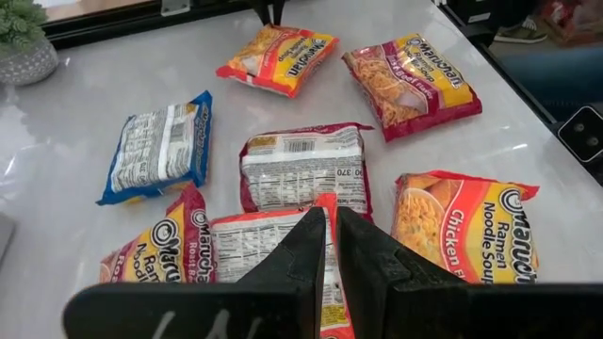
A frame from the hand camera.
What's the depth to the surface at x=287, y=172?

0.287 metres or so.

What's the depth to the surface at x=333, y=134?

0.306 metres or so.

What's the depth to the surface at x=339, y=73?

0.409 metres or so.

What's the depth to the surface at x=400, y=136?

0.325 metres or so.

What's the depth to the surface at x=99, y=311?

0.034 metres or so.

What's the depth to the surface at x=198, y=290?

0.035 metres or so.

